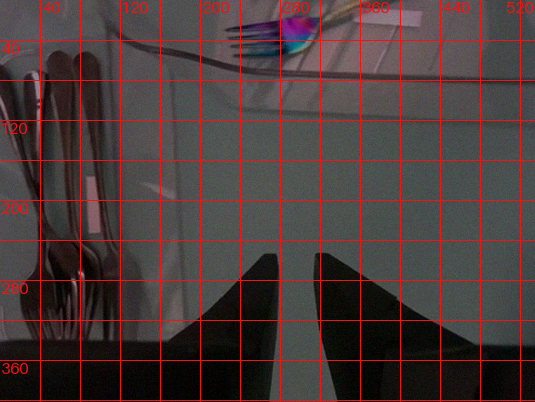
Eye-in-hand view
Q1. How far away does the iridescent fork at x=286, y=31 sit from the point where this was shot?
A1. ~22.5 cm

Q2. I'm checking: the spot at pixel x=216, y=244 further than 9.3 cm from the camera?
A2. yes

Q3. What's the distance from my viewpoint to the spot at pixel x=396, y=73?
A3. ~21.7 cm

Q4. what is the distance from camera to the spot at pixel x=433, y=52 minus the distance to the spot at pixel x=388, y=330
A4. ~15.2 cm

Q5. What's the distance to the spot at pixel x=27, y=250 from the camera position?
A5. ~25.2 cm

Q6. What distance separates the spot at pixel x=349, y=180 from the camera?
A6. ~22.0 cm

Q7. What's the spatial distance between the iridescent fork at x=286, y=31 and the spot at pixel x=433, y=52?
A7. ~8.9 cm

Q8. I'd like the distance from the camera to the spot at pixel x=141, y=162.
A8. ~24.2 cm

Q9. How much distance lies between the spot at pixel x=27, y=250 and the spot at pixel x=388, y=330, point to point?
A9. ~27.2 cm

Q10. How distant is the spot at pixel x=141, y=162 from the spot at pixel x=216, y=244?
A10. ~7.6 cm

